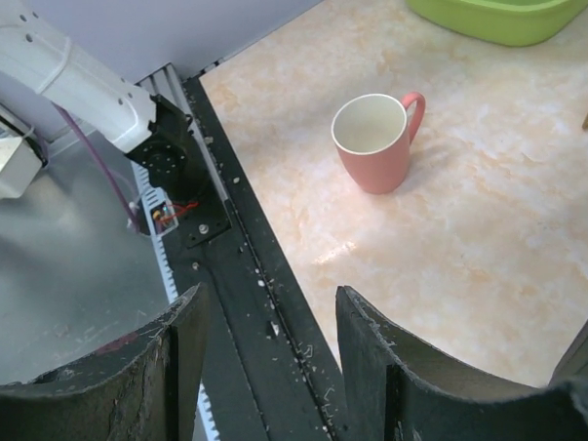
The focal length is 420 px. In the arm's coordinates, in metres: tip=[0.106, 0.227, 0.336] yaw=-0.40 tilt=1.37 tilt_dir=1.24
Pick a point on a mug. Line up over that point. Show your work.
Mug: at (372, 134)
Going straight down, the gripper lands at: (380, 404)
Offset right in the image: about 0.029 m
Offset up in the image: about 0.297 m
Image right, in the arm's axes = (cos(yaw), sin(yaw)) = (cos(-0.40), sin(-0.40)) = (0.921, -0.389)
Image up, in the arm's axes = (-sin(yaw), cos(yaw)) = (0.389, 0.921)
Move = offset right * image right + offset up * image up = 0.029 * (0.921, -0.389) + 0.297 * (0.389, 0.921) = (0.142, 0.262) m
Target = tip + move = (0.106, 0.227) + (0.142, 0.262) = (0.248, 0.489) m
Distance to move = sqrt(0.142^2 + 0.262^2) = 0.298 m
Lined up before the move (within 0.02 m)? 0.298 >= 0.02, so no
